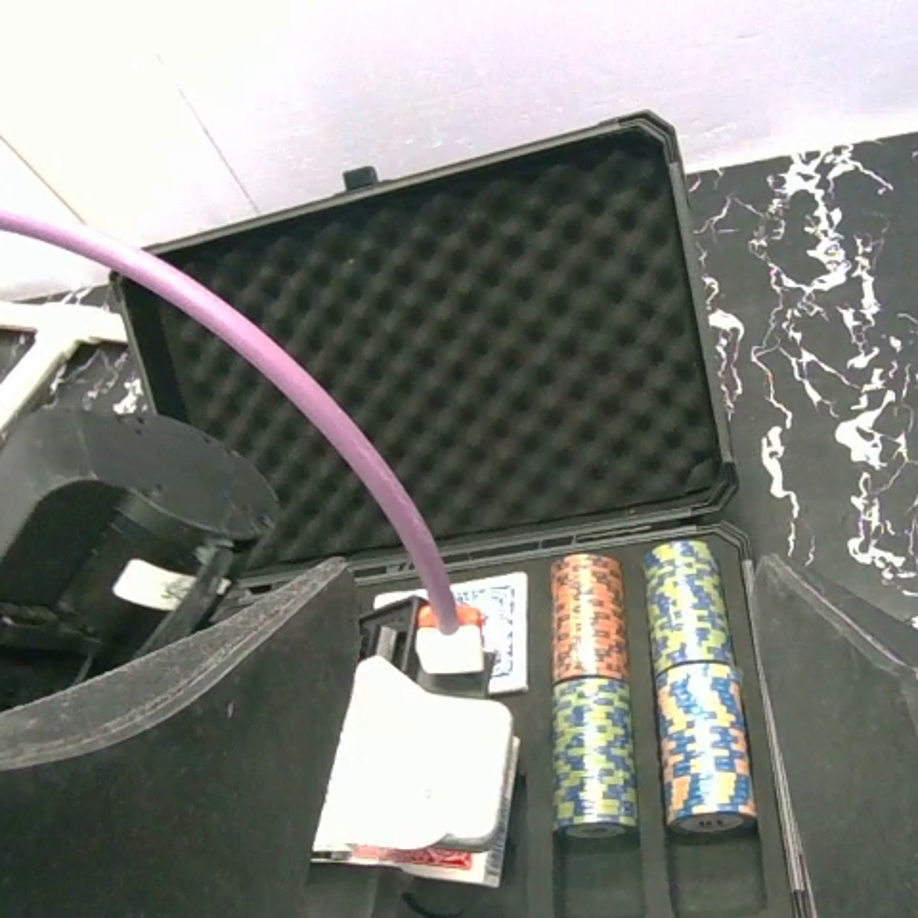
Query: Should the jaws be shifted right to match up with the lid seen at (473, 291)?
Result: No
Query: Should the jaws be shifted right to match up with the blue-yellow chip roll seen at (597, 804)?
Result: Yes
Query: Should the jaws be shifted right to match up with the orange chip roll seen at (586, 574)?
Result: Yes
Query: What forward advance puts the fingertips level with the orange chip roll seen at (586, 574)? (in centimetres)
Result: 15.4 centimetres
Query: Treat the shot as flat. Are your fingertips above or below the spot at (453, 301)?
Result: Below
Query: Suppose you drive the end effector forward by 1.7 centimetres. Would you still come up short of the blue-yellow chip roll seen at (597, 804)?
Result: Yes
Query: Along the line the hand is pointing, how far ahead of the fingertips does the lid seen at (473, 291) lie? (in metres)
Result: 0.295 metres
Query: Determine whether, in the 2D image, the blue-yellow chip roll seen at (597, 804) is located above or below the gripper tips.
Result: Below
